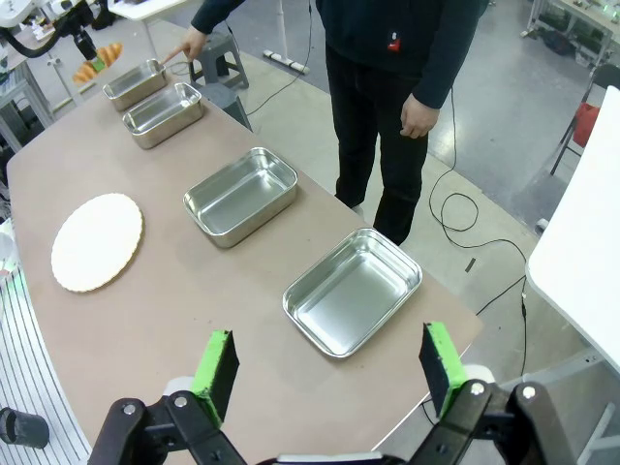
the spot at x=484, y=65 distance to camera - 243.3 centimeters
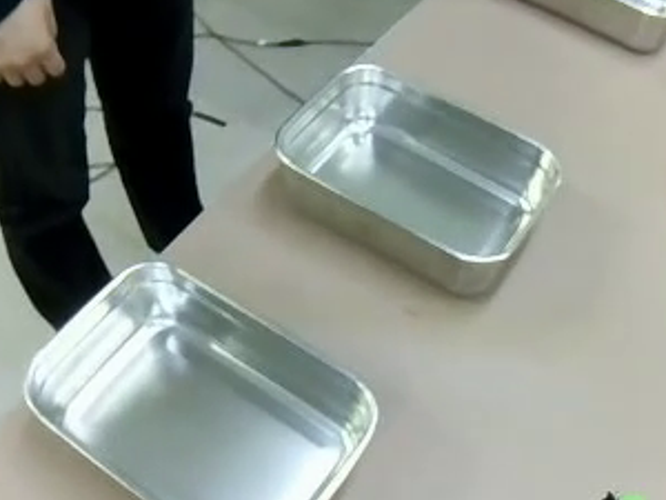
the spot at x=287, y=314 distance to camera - 54.3 centimeters
